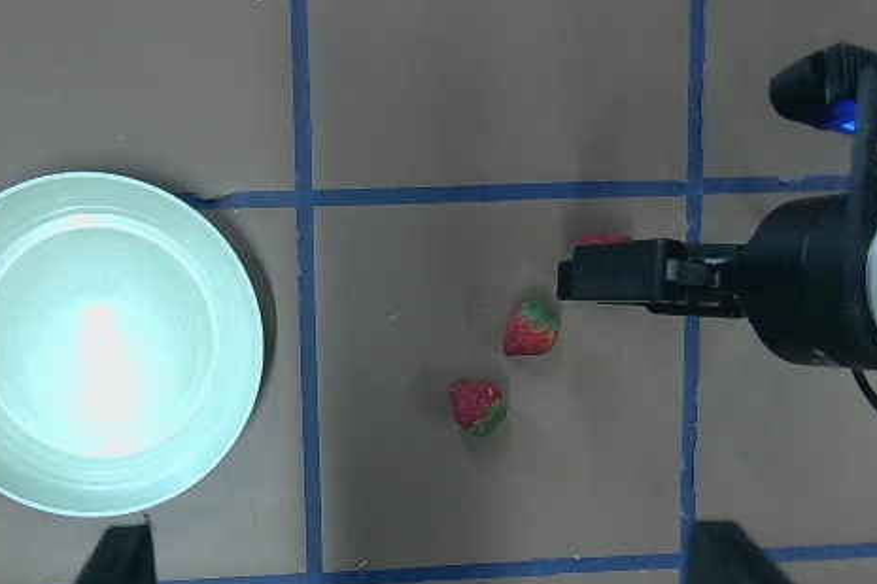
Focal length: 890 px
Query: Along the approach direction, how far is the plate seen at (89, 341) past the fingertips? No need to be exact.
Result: 35 cm
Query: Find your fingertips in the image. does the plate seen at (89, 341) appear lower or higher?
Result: higher
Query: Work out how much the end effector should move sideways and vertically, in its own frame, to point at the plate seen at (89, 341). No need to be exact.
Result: left: 17 cm / down: 4 cm
